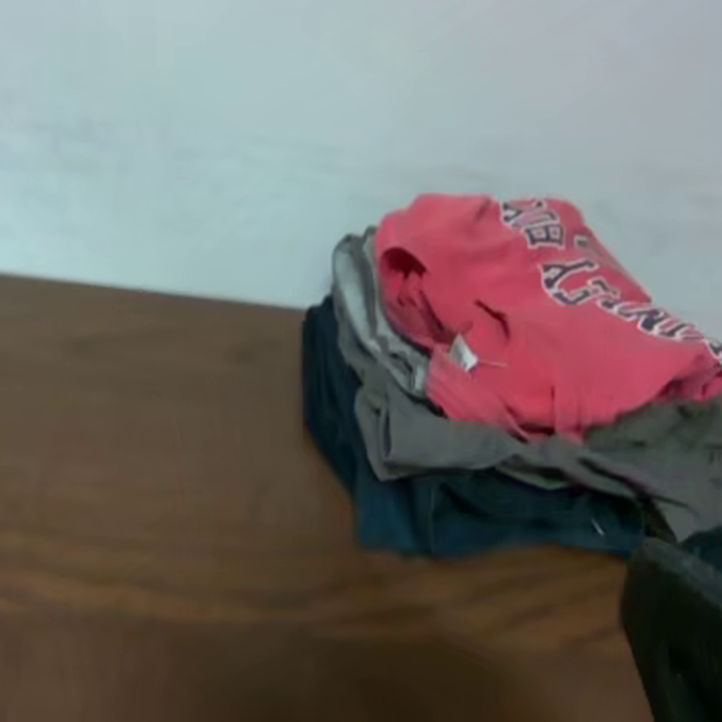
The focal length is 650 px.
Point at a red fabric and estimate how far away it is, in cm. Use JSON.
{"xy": [500, 277], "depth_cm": 43.7}
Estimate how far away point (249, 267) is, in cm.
61.3
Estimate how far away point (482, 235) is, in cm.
45.0
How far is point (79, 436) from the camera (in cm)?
44.8
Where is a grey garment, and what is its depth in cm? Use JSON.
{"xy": [357, 301], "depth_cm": 48.9}
